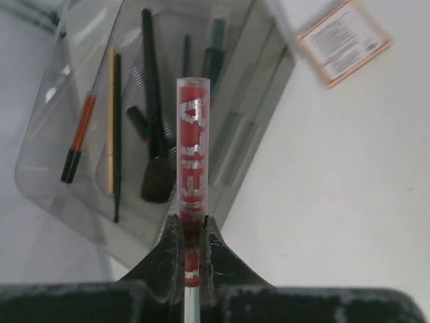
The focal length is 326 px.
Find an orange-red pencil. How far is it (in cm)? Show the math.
Pixel: (79, 136)
Opposite edges: (65, 182), (92, 92)
Apparent size = √((92 - 65)² + (182 - 92)²) = 94 px
Real size ≈ 10.3 cm
Distance = focal length · real size / apparent size = 326 · 10.3 / 94 = 35.7 cm
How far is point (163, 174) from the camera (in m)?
0.29
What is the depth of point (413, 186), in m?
0.32
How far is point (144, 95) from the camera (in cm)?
31.7
